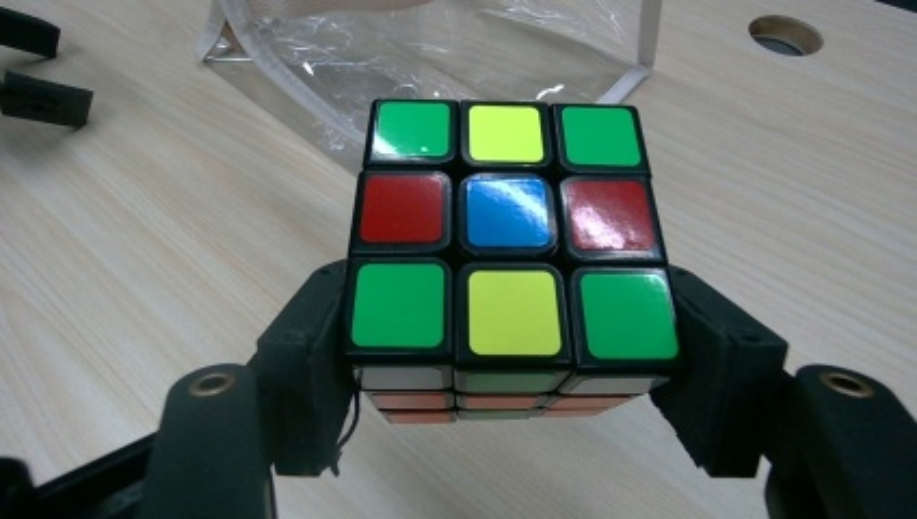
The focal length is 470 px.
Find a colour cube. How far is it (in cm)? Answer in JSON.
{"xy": [511, 310], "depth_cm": 7.6}
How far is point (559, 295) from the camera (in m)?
0.077
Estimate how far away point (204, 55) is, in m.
0.320
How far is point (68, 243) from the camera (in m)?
0.246
